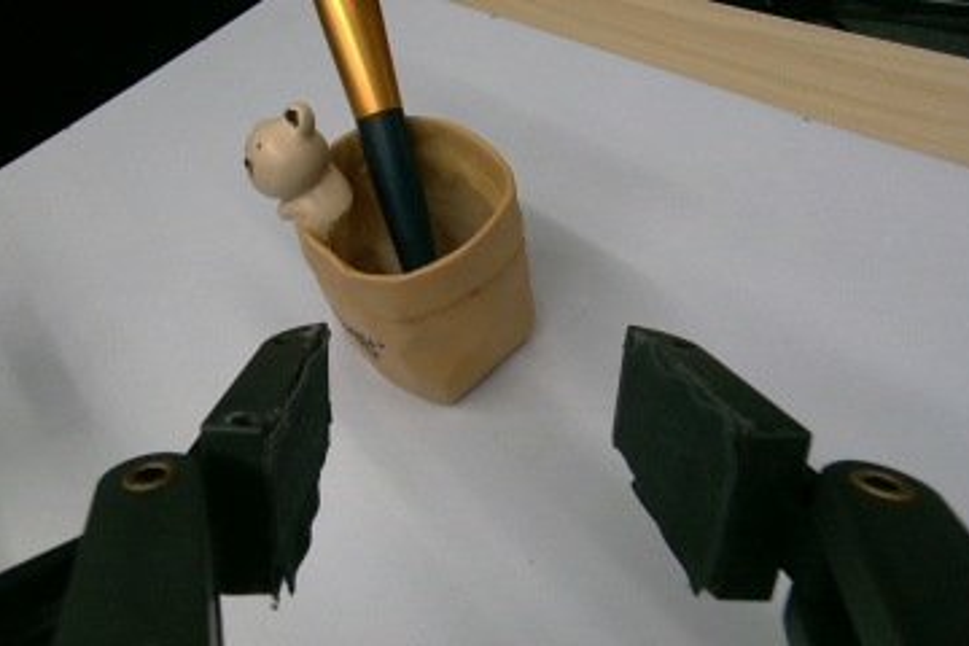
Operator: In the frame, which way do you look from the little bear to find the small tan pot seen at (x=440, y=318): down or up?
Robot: Down.
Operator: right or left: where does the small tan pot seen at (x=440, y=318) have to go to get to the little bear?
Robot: Left.
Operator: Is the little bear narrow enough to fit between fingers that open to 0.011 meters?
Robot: No.
